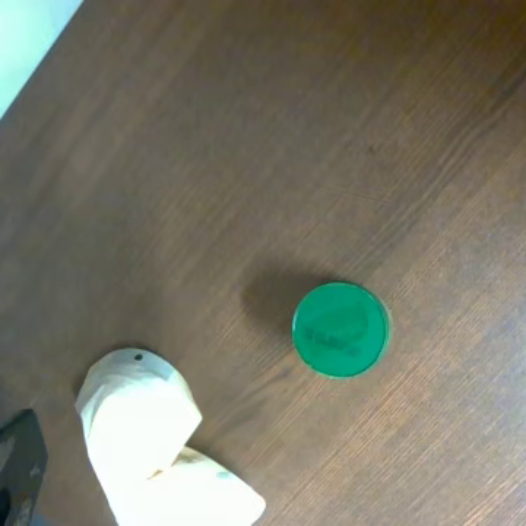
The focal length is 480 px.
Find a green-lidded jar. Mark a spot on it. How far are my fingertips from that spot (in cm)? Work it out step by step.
Where the fingertips would meet: at (292, 435), depth: about 9.5 cm
Green-lidded jar: at (342, 322), depth: about 32.8 cm
Forward = object depth - fingertip depth = 32.8 - 9.5 = 23.3 cm
Right of the fingertips: about 3.4 cm
Down from the fingertips: about 0.7 cm
Straight-line distance = sqrt(forward^2 + right^2 + down^2) = sqrt(23.3^2 + 3.4^2 + 0.7^2) = 23.6 cm
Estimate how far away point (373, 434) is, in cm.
39.8
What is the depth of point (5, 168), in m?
0.52
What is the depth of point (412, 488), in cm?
38.7
